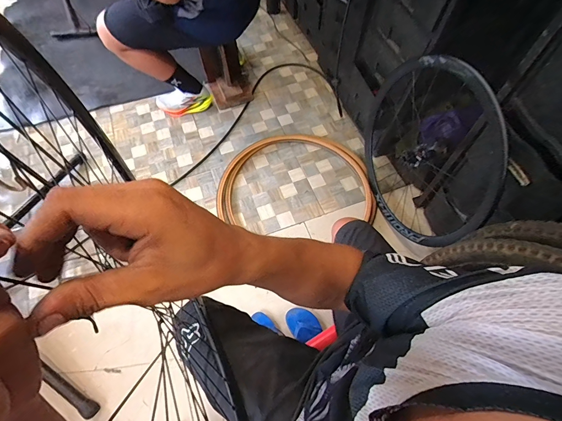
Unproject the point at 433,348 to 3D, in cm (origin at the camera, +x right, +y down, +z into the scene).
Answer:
(12.3, 11.1, 25.4)

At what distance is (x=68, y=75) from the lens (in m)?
1.699

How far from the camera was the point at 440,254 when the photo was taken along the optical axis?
843 mm

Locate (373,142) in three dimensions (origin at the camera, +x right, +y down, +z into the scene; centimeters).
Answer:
(39.1, -28.6, 133.0)

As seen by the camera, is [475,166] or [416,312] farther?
[475,166]

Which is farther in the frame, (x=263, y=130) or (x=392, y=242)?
(x=263, y=130)

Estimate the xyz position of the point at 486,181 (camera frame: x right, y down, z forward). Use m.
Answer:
(0.566, -0.080, 0.872)

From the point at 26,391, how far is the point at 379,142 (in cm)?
131.8

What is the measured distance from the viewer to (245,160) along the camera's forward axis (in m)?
1.460

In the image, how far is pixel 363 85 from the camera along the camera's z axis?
1.333m

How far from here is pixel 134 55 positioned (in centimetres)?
130.3

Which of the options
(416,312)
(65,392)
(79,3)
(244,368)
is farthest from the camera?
(79,3)

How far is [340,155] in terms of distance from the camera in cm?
144.3

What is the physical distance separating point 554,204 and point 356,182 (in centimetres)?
71.8

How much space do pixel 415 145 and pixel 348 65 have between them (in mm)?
448

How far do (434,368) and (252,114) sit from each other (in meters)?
1.514

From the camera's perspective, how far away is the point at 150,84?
64.21 inches

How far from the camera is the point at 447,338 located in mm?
254

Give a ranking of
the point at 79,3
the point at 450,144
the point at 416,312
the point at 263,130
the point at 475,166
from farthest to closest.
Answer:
1. the point at 79,3
2. the point at 263,130
3. the point at 450,144
4. the point at 475,166
5. the point at 416,312

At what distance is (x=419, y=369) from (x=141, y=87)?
1.780 m

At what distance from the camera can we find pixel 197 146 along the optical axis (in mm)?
1499

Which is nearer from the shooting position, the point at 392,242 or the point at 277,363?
the point at 277,363

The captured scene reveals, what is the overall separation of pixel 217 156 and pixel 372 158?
705mm
